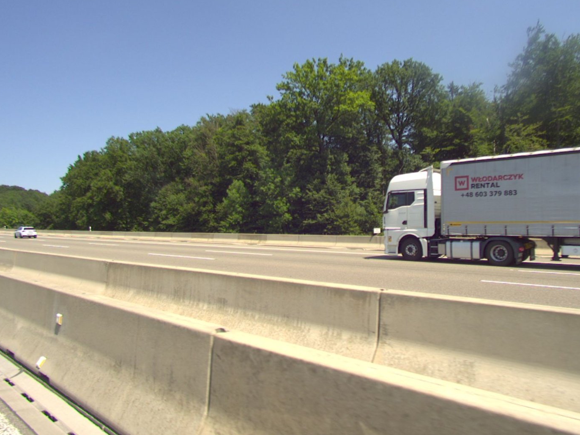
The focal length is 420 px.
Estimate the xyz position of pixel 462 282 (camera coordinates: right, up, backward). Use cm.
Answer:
(453, -165, -1090)

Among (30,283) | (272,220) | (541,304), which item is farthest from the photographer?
(272,220)

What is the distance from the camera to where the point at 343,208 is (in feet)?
183

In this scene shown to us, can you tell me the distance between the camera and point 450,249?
54.4ft

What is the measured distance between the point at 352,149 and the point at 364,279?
6210cm

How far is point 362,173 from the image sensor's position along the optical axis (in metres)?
69.7

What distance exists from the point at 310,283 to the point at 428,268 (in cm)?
597

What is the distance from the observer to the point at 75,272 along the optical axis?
29.8ft

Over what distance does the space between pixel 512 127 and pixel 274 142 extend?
37.3 meters

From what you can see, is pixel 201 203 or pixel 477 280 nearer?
pixel 477 280

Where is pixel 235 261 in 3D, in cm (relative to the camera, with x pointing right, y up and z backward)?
(-243, -190, -1902)

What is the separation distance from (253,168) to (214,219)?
1022cm

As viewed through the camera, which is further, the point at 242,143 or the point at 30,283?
the point at 242,143

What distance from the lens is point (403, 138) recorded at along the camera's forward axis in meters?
71.9

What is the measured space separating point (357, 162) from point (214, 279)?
60.9 metres

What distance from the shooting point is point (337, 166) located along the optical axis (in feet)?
201

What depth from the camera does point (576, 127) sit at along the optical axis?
5541 cm

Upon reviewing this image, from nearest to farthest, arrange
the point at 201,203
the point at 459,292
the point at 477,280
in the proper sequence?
the point at 459,292
the point at 477,280
the point at 201,203

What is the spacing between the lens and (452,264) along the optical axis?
54.3ft

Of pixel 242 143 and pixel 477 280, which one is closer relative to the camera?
pixel 477 280

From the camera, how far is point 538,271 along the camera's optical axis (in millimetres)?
13785

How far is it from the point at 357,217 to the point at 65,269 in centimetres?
4656

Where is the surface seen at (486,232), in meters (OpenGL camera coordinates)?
(7.44, -0.54, -15.69)
